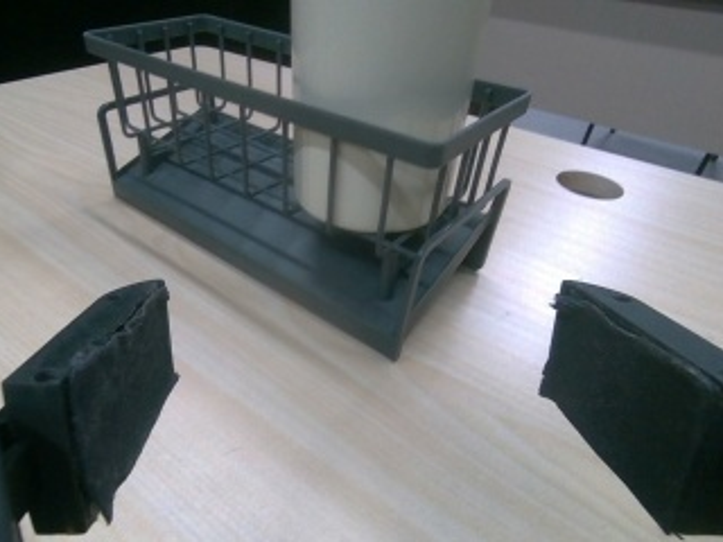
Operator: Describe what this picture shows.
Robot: A dark grey wire caddy holding a whitish cylinder stands on a light wood-grain table, with two black gripper fingers in the foreground.
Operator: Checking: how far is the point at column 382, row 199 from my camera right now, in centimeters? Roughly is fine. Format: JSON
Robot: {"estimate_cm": 20}
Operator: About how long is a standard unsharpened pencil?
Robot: A standard unsharpened pencil is about 19 centimetres (7.5 inches) long.
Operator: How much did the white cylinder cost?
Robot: I can't tell the cylinder's price from the photo.
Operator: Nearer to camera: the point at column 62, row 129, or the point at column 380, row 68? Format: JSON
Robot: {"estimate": "point at column 380, row 68"}
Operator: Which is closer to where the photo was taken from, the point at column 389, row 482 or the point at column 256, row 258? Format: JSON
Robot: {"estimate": "point at column 389, row 482"}
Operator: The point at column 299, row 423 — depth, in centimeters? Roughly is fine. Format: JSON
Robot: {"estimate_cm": 20}
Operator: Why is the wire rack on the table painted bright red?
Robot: The wire rack isn't red; it's dark grey.
